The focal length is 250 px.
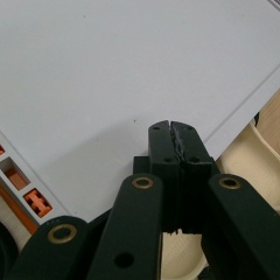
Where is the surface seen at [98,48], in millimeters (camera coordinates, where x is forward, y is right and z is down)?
(129, -21, -47)

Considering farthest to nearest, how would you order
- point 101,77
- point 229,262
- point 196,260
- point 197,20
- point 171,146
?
point 196,260, point 197,20, point 101,77, point 171,146, point 229,262

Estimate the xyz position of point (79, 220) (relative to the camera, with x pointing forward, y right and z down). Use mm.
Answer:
(61, -14, 19)

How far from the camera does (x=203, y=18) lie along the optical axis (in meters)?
0.168

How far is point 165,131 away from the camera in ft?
0.316

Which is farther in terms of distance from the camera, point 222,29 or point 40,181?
point 222,29

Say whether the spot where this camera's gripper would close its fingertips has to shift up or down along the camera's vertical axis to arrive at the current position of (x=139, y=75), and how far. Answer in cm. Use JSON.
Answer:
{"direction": "up", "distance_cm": 3.5}

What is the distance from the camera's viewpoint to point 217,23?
0.169 metres

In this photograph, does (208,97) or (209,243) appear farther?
(208,97)

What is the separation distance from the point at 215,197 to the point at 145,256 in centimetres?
2.7

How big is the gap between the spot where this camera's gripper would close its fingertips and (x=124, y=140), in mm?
19

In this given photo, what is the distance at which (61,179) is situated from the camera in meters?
0.096

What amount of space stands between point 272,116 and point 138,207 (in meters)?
0.408

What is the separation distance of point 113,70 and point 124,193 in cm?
7.7

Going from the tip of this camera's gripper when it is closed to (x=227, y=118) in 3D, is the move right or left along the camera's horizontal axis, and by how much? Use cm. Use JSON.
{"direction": "right", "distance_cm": 3.5}

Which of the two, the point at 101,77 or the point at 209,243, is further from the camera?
the point at 101,77

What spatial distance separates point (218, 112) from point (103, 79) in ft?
0.206

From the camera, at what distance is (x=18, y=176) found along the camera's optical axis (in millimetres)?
93

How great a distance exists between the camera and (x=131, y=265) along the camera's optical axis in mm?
47

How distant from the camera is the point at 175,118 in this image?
12.5cm

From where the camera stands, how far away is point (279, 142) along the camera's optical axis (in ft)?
1.251

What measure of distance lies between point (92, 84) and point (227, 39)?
10.1 cm

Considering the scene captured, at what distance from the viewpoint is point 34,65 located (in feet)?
0.372

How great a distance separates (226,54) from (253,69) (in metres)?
0.020

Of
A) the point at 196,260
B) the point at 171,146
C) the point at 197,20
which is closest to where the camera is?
the point at 171,146

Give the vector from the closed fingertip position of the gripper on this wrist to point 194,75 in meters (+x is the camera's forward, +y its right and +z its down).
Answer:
(0.030, 0.019, -0.038)

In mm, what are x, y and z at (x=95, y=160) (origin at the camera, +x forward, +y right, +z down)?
(104, -18, 8)
